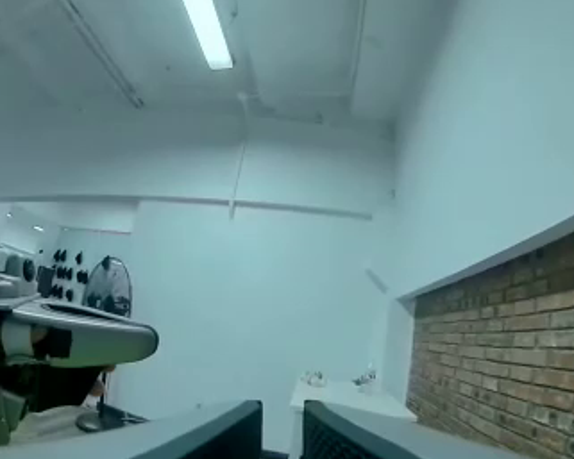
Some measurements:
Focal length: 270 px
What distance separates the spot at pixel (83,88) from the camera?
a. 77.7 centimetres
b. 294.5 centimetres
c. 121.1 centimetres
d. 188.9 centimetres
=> b
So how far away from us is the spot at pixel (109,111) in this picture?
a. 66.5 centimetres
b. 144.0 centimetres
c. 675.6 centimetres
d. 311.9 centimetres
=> d
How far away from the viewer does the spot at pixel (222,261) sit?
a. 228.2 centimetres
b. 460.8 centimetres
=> a
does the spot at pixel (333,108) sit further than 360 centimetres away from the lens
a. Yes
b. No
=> b
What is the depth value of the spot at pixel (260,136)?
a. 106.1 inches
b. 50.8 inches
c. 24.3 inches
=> a
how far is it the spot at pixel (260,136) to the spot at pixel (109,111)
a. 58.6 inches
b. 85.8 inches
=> b
